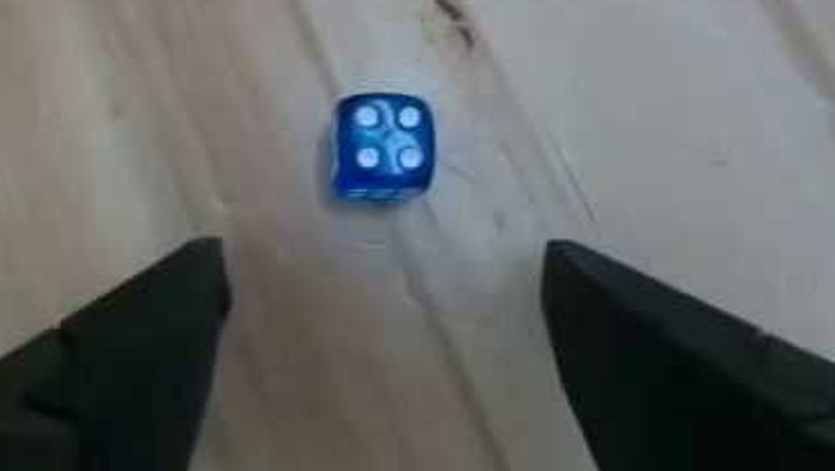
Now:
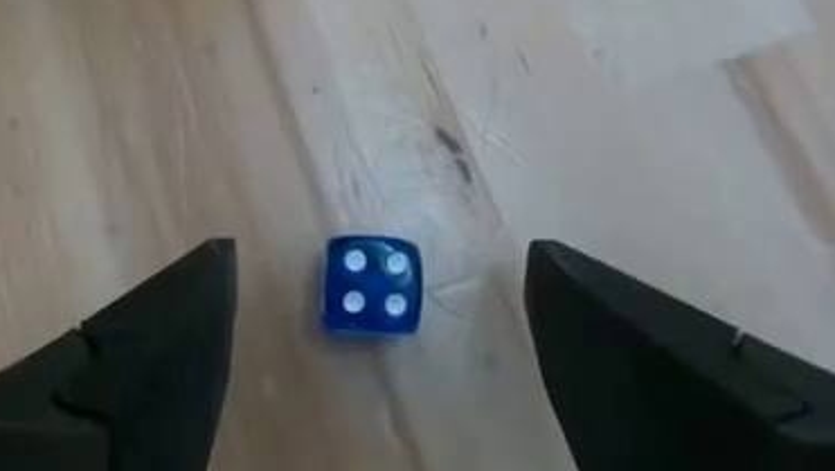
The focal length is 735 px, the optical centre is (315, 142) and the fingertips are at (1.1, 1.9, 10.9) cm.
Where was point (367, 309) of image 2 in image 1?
[382, 164]
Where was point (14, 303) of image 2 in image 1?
[21, 190]
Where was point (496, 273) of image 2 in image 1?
[503, 135]
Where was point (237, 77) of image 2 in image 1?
out of view
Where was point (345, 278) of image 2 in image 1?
[357, 135]
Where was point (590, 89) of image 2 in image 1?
out of view
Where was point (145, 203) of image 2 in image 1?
[147, 83]
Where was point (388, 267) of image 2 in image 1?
[400, 121]
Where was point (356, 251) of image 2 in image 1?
[367, 107]
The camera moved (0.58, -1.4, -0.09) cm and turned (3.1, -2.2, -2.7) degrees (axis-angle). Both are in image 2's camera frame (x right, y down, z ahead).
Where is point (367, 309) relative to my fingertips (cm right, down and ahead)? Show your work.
Same point in image 1: (382, 164)
Lens distortion: small
Without the rotation = (382, 164) rotated by (-3.1, 2.2, 2.7) degrees = (409, 208)
Shift in y = 208 − 309 = -101 px
Pixels from centre = 208 − 142 = 66 px
Depth = (focal length × move down − pixels from centre × move ahead) ÷ shift = (735 × (-1.4) − 66 × (-0.09)) ÷ (-101) = (-1029 − (-5.94)) ÷ (-101) = -1023.06 ÷ (-101) = 10.1 cm
Right of the camera = (x − centre x) × depth ÷ focal length = (367 − 315) × 10.1 ÷ 735 = 0.7 cm
Down from the camera = (y − centre y) × depth ÷ focal length = (309 − 142) × 10.1 ÷ 735 = 2.3 cm
Offset = (right, down, depth) − fingertips = (0.7, 2.3, 10.1) − (1.1, 1.9, 10.9) = (-0.4, 0.4, -0.8) cm
Would the fingertips close on that exact spot? yes
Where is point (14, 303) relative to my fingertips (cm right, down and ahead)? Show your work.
Same point in image 1: (21, 190)
Lens distortion: small
Without the rotation = (21, 190) rotated by (-3.1, 2.2, 2.7) degrees = (49, 216)
Shift in y = 216 − 303 = -87 px
Pixels from centre = 216 − 142 = 74 px
Depth = (focal length × move down − pixels from centre × move ahead) ÷ shift = (735 × (-1.4) − 74 × (-0.09)) ÷ (-87) = (-1029 − (-6.66)) ÷ (-87) = -1022.34 ÷ (-87) = 11.8 cm
Right of the camera = (x − centre x) × depth ÷ focal length = (14 − 315) × 11.8 ÷ 735 = -4.8 cm
Down from the camera = (y − centre y) × depth ÷ focal length = (303 − 142) × 11.8 ÷ 735 = 2.6 cm
Offset = (right, down, depth) − fingertips = (-4.8, 2.6, 11.8) − (1.1, 1.9, 10.9) = (-5.9, 0.7, 0.9) cm
Would the fingertips close on that exact spot? no
